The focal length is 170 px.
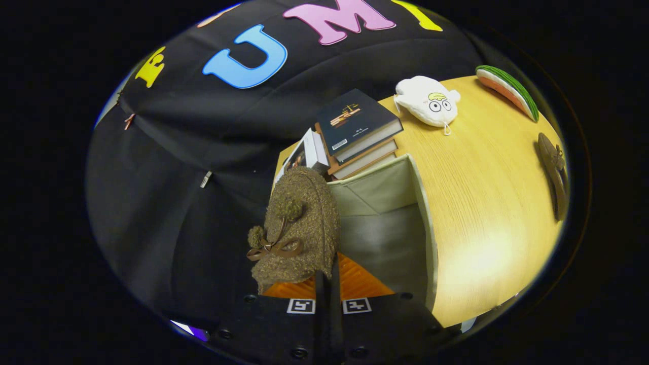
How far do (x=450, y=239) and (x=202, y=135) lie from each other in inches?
41.86

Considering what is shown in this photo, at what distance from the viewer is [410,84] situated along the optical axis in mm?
316

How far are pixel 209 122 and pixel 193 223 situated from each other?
0.607 meters

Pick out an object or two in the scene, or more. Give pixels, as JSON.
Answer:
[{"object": "yellow wooden table", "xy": [477, 203]}, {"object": "black cloth wall", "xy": [167, 167]}, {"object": "toy watermelon slice", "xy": [507, 90]}]

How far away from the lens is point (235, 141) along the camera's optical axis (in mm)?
725

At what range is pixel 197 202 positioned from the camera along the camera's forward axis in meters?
0.725

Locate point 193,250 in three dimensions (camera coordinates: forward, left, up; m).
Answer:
(0.595, 0.705, -0.366)

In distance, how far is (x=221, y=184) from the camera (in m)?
0.868

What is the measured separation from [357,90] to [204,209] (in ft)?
3.219

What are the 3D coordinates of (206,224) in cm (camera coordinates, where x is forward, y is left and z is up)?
(71.3, 67.3, -22.5)

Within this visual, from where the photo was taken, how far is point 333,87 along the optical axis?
0.560 meters

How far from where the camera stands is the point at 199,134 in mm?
629

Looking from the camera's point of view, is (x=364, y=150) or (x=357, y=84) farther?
(x=357, y=84)

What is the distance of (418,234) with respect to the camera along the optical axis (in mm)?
267

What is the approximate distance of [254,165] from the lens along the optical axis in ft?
2.865

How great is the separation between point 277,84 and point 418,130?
56.1cm

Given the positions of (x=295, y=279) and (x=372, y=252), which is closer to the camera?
(x=295, y=279)

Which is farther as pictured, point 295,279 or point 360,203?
point 360,203
